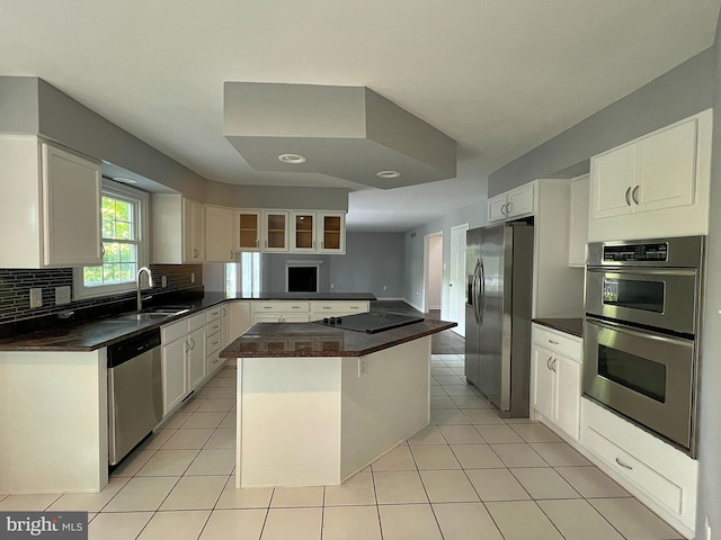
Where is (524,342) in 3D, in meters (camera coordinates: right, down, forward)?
(1.40, 0.62, 3.18)

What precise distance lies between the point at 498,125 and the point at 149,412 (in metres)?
3.21

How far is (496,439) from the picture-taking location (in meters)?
2.80

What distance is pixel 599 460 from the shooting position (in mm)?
2379

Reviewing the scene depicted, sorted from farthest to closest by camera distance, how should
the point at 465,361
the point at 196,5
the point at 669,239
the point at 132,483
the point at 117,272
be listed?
1. the point at 465,361
2. the point at 117,272
3. the point at 132,483
4. the point at 669,239
5. the point at 196,5

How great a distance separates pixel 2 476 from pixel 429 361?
2.74 m

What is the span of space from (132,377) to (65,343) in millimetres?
478

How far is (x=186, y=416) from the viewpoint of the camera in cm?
314

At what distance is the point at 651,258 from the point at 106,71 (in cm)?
297

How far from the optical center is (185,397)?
327 cm

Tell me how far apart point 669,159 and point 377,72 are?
1.54 meters

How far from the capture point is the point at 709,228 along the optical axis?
1657 millimetres

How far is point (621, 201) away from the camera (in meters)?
2.18

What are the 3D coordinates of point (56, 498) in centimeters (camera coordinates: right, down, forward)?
(-168, 126, 205)

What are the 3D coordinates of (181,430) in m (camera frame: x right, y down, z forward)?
(-1.40, 1.26, 2.90)

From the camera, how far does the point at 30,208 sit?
6.66 feet

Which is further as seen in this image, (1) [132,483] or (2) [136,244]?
(2) [136,244]

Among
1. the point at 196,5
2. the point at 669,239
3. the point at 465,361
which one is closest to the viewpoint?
the point at 196,5

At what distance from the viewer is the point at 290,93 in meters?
2.05

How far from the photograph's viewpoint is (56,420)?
208 centimetres

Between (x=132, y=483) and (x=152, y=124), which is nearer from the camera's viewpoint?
(x=132, y=483)

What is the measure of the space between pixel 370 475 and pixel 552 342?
168 cm
